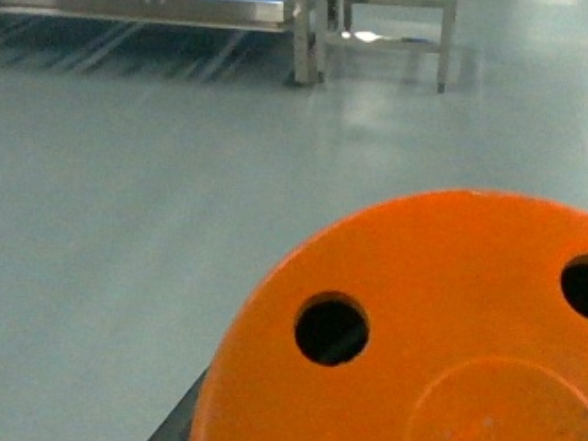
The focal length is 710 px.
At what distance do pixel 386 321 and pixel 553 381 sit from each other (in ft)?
0.061

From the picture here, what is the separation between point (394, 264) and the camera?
82 millimetres

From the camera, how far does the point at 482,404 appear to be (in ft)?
0.240

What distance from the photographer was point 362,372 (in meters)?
0.077

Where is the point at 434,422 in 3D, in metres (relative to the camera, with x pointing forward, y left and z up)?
(0.073, -0.014, -0.021)

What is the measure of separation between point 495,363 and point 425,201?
0.81 inches

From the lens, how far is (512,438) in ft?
0.232

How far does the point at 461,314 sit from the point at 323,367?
0.016 m

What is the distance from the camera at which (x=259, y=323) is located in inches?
3.20

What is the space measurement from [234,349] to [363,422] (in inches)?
0.65

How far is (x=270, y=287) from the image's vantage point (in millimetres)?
83

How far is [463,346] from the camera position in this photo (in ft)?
0.253

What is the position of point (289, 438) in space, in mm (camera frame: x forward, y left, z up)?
(74, 0, -22)

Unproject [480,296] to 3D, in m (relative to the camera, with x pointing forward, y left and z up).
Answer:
(0.080, -0.021, -0.009)

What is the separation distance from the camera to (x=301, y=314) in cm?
8.2

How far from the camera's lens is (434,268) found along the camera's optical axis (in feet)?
0.268
